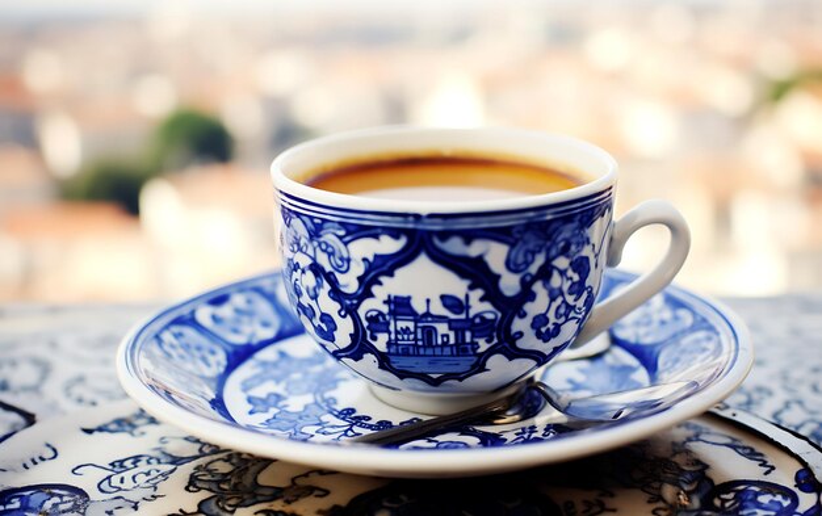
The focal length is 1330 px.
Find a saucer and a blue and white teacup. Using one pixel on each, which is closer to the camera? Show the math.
Saucer: pixel (327, 407), depth ≈ 33.2 cm
Blue and white teacup: pixel (457, 261), depth ≈ 29.7 cm
Compare the depths: 29.7 < 33.2
Closer to the camera: blue and white teacup
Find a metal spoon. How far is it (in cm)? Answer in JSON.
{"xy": [536, 406], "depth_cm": 32.5}
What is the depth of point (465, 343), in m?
0.31
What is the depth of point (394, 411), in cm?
32.9
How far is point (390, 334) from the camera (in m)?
0.31
